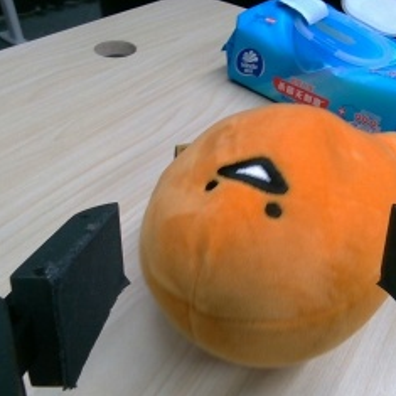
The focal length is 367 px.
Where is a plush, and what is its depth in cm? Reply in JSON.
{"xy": [267, 234], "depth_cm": 12.8}
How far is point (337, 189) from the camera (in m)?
0.140
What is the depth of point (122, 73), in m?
0.394
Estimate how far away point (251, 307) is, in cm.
12.7
